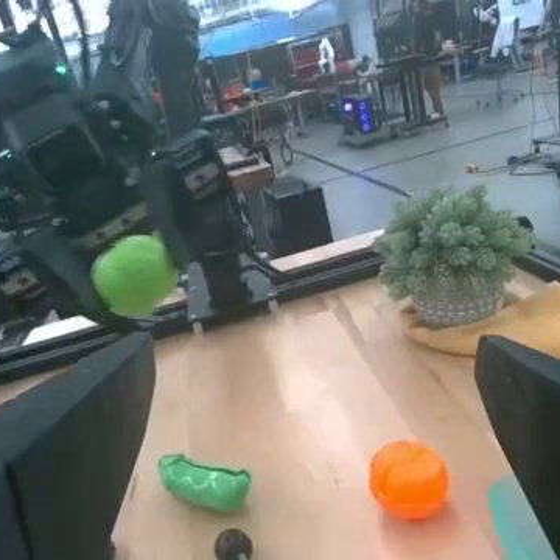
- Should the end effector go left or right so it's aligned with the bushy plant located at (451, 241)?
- Right
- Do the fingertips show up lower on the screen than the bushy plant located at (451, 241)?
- Yes
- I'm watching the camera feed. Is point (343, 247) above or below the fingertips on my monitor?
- Above
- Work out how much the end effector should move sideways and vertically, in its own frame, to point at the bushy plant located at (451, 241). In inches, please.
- 5.9 in to the right, then 3.0 in down
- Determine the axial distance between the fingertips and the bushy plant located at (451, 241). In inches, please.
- 13.5 in
